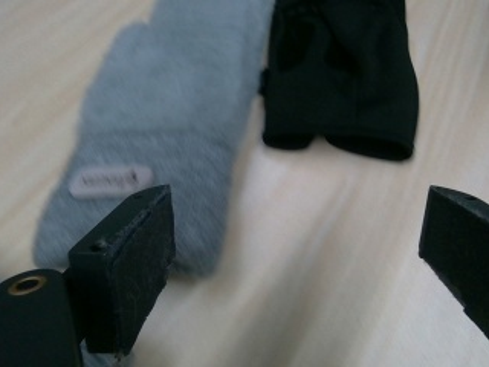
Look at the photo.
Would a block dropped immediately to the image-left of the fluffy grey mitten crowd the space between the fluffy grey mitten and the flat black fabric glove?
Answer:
no
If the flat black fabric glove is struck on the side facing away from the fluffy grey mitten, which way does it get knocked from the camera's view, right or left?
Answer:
left
